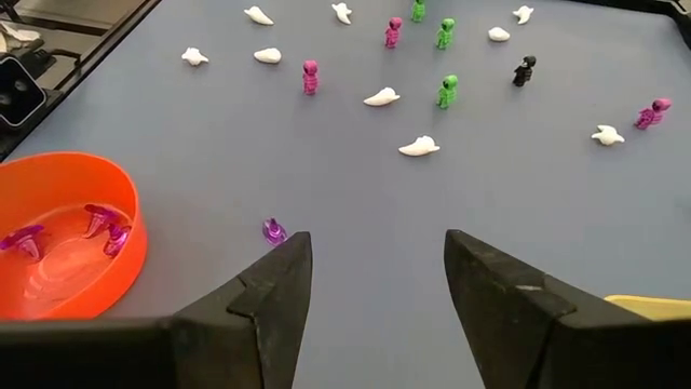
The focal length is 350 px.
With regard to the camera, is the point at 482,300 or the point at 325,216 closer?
the point at 482,300

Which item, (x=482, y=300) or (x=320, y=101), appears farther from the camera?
(x=320, y=101)

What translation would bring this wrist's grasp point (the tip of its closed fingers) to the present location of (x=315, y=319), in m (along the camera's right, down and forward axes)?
(-0.029, 0.063, 0.118)

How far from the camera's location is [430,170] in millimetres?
312

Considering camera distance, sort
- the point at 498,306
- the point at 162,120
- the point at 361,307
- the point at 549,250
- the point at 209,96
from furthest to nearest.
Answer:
1. the point at 209,96
2. the point at 162,120
3. the point at 549,250
4. the point at 361,307
5. the point at 498,306

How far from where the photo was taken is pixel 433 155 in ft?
1.060

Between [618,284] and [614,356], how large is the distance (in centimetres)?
27.4

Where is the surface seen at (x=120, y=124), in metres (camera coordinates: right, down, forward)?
(-0.201, -0.061, 0.313)

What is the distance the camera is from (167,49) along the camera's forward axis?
1.264 ft

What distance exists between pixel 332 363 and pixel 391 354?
0.037m

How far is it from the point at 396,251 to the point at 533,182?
15.2 centimetres

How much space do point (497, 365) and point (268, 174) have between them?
0.243 meters

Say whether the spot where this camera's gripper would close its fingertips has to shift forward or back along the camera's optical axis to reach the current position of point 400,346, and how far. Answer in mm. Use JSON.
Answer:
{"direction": "forward", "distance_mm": 112}

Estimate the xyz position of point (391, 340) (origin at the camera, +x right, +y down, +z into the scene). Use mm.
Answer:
(30, 94, 223)

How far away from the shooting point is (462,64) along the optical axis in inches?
16.38

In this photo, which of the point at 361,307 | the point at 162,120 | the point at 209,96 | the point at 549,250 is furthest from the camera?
the point at 209,96

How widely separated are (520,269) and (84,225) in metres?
0.280

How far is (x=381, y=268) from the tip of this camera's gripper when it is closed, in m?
0.148

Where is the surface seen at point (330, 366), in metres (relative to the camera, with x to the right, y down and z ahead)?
(-0.008, 0.104, 0.211)

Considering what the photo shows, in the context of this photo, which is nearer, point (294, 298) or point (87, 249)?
point (294, 298)

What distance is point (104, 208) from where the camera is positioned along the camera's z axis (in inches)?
9.83

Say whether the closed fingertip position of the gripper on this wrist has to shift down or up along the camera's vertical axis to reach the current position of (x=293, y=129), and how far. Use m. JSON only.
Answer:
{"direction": "up", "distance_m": 0.078}

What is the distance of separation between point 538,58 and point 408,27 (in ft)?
0.550

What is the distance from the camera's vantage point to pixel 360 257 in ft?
0.838

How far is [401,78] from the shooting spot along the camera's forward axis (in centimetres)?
38.8

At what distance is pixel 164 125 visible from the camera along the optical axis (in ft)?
1.040

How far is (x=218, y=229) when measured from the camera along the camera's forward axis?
0.260m
